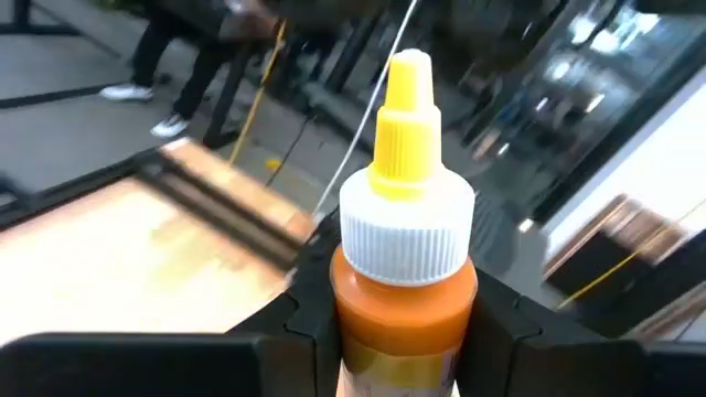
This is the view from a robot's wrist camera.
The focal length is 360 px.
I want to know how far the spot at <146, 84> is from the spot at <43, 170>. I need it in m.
I get 0.92 meters.
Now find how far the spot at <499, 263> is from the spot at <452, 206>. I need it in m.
Around 0.86 meters, point to point.
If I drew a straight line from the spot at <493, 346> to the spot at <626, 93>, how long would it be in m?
About 3.58 meters apart.
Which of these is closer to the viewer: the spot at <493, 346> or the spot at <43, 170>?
The spot at <493, 346> is nearer the lens.
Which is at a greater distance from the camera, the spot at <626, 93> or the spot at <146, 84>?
The more distant is the spot at <626, 93>.
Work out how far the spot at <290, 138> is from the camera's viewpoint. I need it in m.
Maybe 2.73 meters.
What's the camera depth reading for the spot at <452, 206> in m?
About 0.07 meters from the camera.
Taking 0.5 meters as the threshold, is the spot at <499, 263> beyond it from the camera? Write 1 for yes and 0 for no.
1
